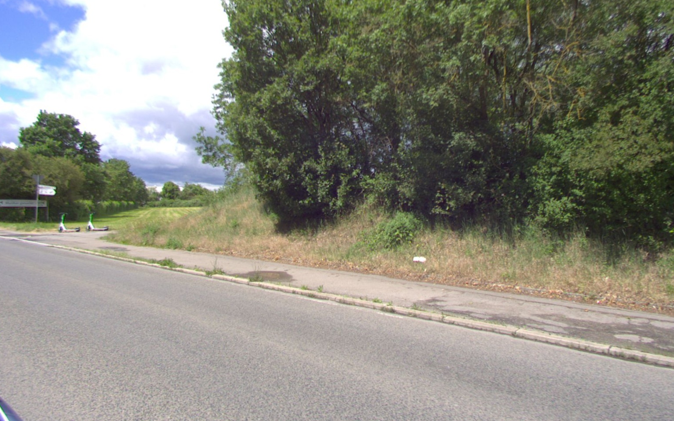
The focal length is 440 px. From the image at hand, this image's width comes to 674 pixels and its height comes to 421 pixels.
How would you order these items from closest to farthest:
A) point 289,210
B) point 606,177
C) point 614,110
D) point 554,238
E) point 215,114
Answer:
point 614,110 < point 606,177 < point 554,238 < point 289,210 < point 215,114

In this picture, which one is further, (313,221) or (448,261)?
(313,221)

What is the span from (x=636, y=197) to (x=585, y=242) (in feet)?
3.88

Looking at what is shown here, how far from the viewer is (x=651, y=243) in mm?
7733

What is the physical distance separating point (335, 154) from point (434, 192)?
334cm

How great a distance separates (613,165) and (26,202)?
54696 mm

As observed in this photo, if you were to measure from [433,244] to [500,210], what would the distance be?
1698 mm

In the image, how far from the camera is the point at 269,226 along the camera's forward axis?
14.9m

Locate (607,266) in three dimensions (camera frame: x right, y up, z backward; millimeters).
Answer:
(4642, -939, -7436)

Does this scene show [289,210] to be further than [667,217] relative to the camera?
Yes

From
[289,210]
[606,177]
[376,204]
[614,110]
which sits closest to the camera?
[614,110]

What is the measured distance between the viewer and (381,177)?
13636 mm

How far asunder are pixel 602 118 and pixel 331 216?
24.6 ft

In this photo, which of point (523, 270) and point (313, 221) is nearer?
point (523, 270)

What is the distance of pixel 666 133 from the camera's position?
6.78 m

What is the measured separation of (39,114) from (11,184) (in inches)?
922

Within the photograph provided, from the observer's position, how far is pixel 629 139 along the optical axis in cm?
695

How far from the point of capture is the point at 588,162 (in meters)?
7.17

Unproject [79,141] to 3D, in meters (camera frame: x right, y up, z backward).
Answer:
(-37.80, 9.91, -65.37)

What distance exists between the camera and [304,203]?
13.0m

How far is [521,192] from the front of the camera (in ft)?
31.1

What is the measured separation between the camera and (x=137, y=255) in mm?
14535

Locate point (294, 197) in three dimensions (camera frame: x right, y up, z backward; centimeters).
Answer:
(-129, 39, -1359)
